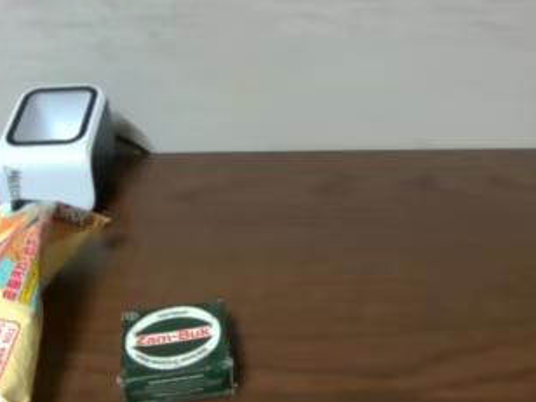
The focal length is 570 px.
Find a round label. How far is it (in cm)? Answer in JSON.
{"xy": [173, 338], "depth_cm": 32.6}
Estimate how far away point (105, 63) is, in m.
0.576
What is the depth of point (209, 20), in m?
0.547
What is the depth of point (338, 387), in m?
0.321
